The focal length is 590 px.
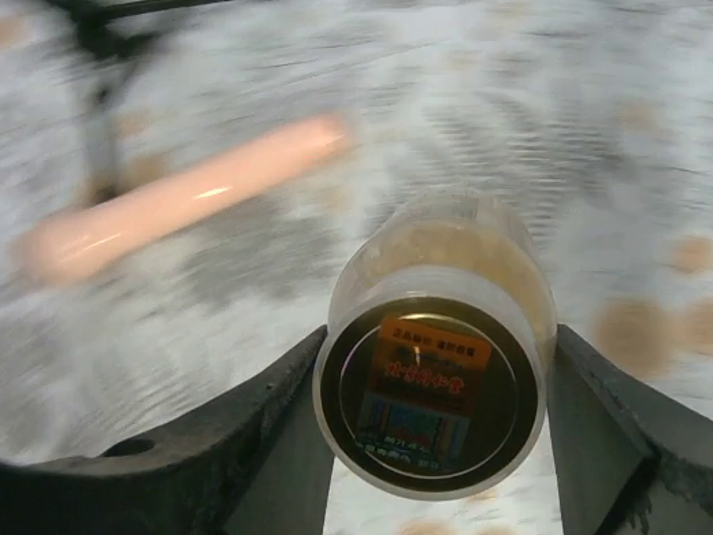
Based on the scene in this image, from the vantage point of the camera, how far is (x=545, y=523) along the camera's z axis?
0.31 metres

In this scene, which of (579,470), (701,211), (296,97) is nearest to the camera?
(579,470)

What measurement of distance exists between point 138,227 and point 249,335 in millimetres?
96

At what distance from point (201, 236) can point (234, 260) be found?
0.03 m

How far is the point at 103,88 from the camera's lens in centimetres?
45.0

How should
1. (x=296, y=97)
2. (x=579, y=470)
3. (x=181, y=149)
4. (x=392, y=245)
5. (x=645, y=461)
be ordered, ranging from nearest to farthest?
(x=645, y=461), (x=579, y=470), (x=392, y=245), (x=296, y=97), (x=181, y=149)

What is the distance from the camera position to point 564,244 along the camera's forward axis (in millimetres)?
315

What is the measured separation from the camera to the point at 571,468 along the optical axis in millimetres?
111

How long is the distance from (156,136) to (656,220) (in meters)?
0.33

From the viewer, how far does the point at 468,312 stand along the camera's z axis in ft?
0.35

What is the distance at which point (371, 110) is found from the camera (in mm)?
365

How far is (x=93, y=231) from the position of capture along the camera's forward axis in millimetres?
396

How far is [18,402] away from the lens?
0.47m

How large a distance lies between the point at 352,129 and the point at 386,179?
0.04 meters

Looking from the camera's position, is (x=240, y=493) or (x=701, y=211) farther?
(x=701, y=211)

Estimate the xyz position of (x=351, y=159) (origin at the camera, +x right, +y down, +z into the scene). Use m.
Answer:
(-0.002, -0.066, 0.369)

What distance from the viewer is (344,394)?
114mm

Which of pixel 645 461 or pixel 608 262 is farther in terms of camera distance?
pixel 608 262

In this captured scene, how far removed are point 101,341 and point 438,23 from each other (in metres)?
0.31

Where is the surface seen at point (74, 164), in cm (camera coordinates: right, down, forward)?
(-20.0, -7.4, 45.8)

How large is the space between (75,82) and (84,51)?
99 mm

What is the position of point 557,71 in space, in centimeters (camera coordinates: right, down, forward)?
(11.3, -11.0, 31.9)

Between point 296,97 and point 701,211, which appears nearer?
point 701,211
